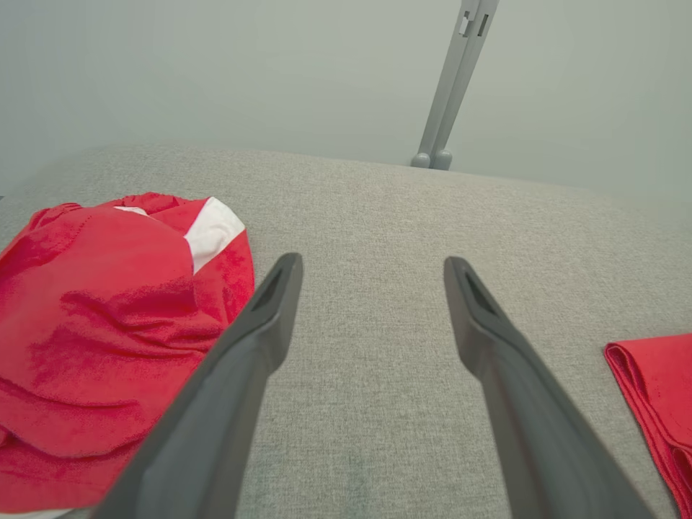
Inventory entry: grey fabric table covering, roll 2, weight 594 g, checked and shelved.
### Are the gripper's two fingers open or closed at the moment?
They are open

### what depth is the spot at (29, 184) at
0.331 m.

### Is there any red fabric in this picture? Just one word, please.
Yes

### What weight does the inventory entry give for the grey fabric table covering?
594 g

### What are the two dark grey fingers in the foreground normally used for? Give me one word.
Gripping

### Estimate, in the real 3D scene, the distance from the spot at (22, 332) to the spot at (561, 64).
0.829 m.

